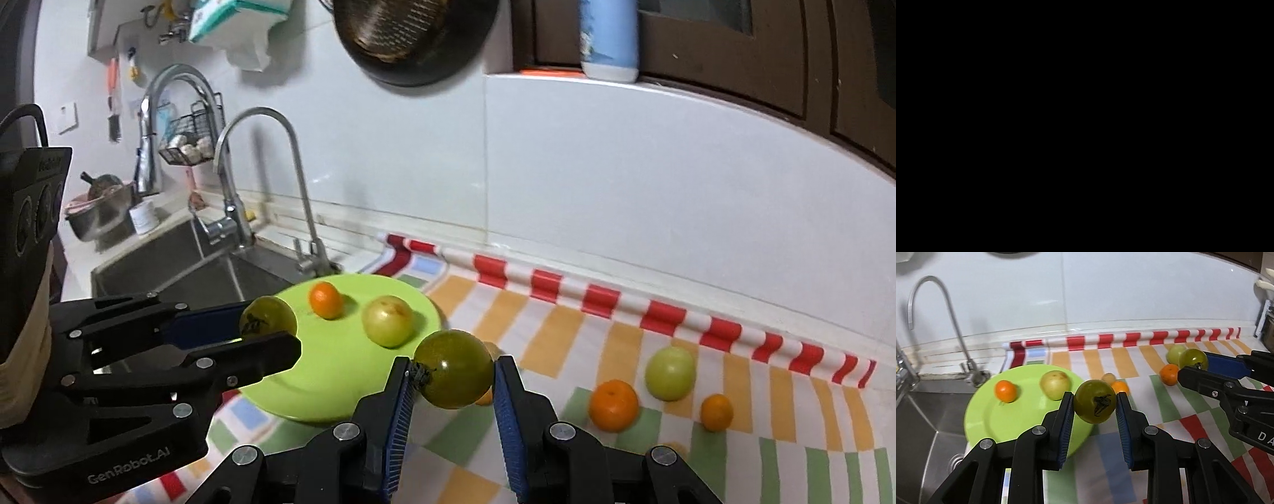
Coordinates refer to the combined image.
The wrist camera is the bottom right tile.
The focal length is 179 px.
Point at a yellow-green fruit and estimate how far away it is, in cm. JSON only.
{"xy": [1055, 383], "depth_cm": 26.9}
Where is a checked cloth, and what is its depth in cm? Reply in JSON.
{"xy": [1111, 473], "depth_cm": 19.0}
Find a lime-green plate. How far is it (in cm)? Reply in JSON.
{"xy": [986, 415], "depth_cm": 24.4}
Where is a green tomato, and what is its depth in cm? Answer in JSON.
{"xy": [1095, 401], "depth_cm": 10.6}
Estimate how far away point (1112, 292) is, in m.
0.38
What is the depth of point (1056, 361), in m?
0.39
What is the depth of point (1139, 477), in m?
0.18
